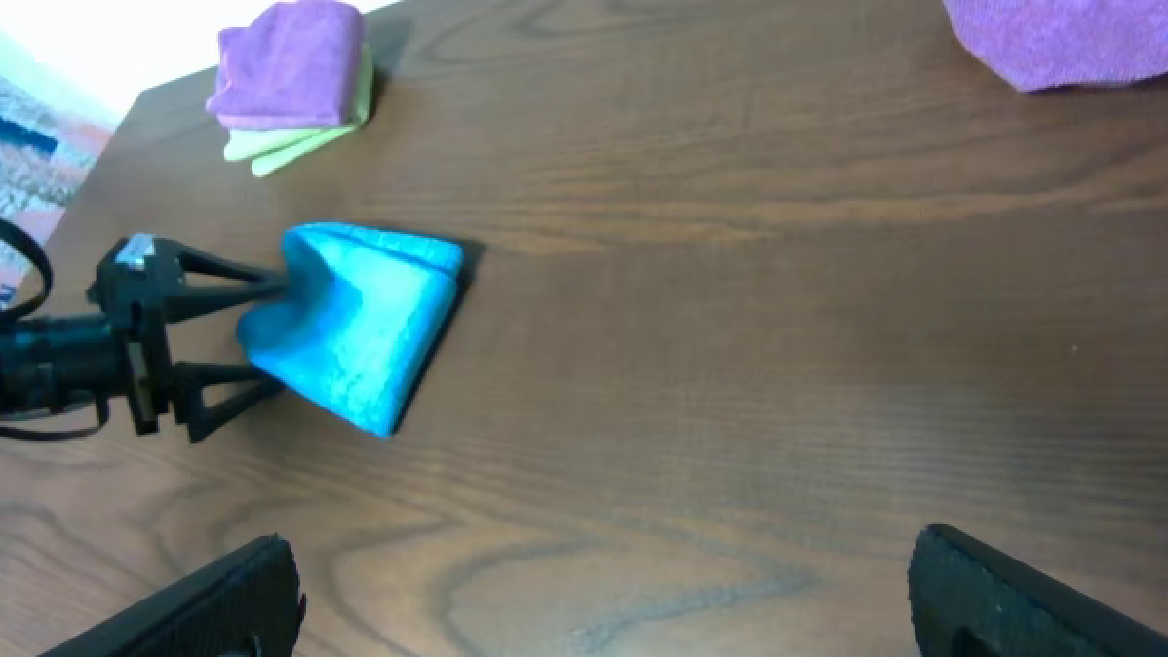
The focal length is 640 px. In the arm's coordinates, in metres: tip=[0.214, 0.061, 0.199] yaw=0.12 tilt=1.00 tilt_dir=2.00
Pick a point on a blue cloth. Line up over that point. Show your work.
Blue cloth: pixel (344, 338)
Spot straight below the gripper: (807, 653)
Gap right in the image ≈ -0.274 m
Gap up in the image ≈ 0.200 m
Image right, in the arm's axes = (cos(yaw), sin(yaw)) = (cos(0.12), sin(0.12)) = (0.993, 0.120)
Image up, in the arm's axes = (-sin(yaw), cos(yaw)) = (-0.120, 0.993)
Move = gap right × image right + gap up × image up = -0.274 × (0.993, 0.120) + 0.200 × (-0.120, 0.993) = (-0.296, 0.166) m
Goal = tip + move = (0.214, 0.061) + (-0.296, 0.166) = (-0.082, 0.227) m
Distance to move = √((-0.296)² + 0.166²) = 0.339 m
Lined up before the move (within 0.02 m)? 0.339 ≥ 0.02, so no
